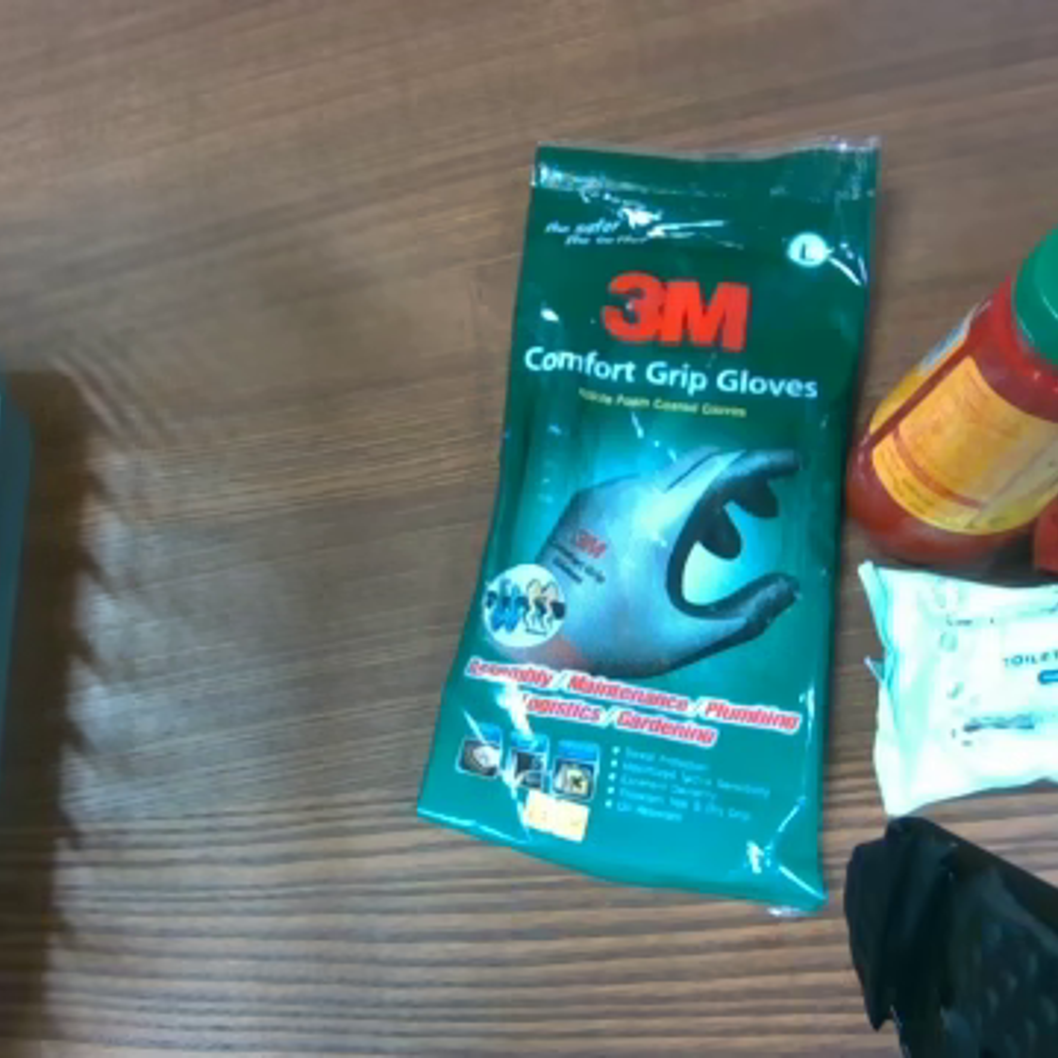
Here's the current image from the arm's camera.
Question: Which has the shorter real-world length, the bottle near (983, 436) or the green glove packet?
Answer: the bottle

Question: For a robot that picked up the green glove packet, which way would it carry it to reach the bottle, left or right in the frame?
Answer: right

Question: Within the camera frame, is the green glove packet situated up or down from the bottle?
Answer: down

